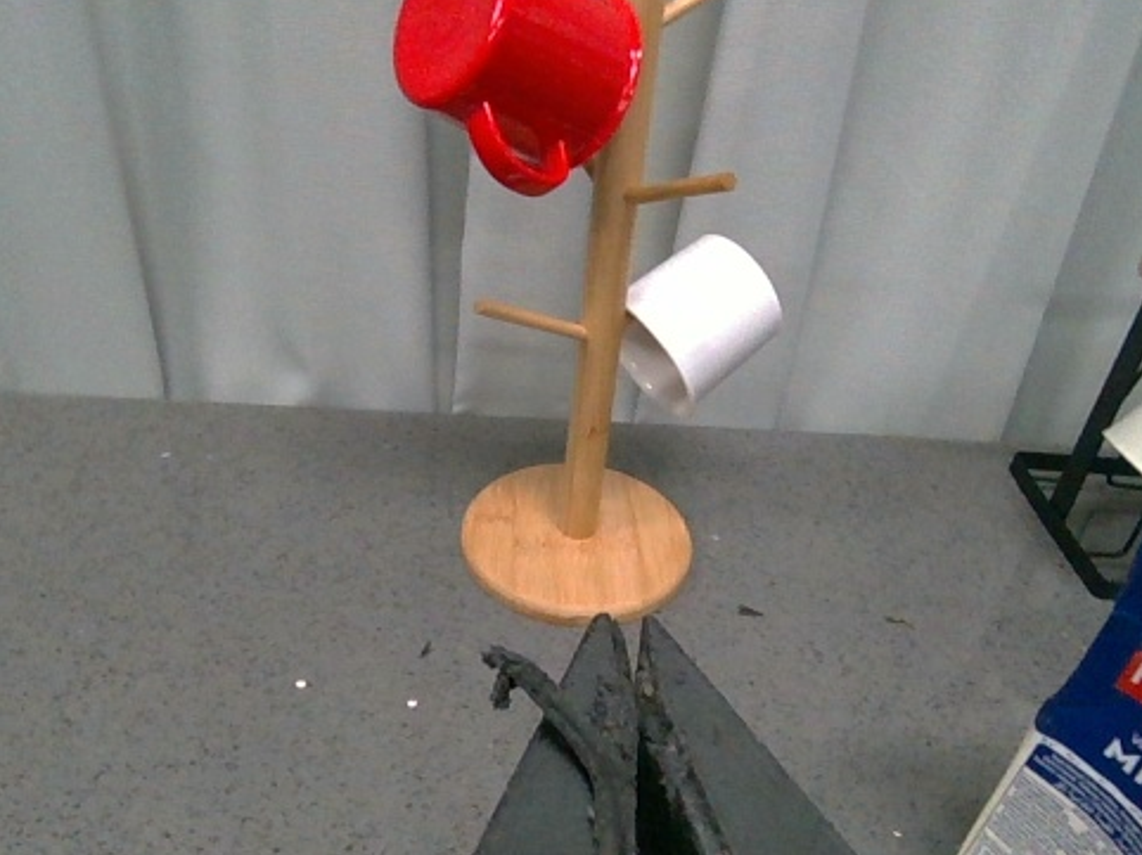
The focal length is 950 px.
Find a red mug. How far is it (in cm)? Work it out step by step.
Location: (517, 48)
Edge pixels: (401, 7), (621, 119)
Size in pixels = √((621 - 401)² + (119 - 7)²) = 247 px
True size ≈ 9.4 cm
Distance = focal length × true size / size in pixels = 950 × 9.4 / 247 = 36.2 cm
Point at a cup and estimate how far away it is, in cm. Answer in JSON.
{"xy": [702, 309], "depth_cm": 45.8}
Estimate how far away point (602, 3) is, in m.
0.35
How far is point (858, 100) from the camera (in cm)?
54.9
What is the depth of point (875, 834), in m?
0.40
